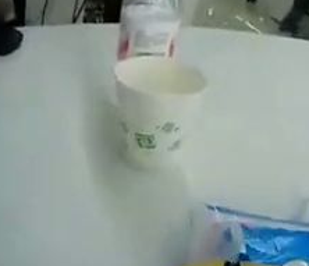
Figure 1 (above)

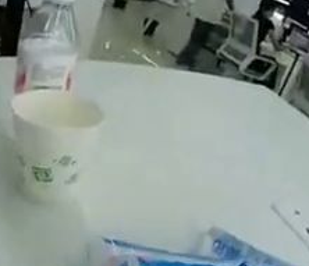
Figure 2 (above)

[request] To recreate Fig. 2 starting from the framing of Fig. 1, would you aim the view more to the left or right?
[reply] right
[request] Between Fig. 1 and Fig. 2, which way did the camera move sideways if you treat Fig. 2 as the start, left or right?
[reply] left
